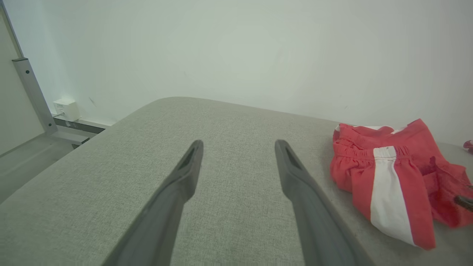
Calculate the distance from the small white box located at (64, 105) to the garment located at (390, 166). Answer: approx 115.4 cm
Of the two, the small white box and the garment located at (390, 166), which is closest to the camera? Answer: Closer: the garment
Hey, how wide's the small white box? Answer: The small white box: about 10.7 cm.
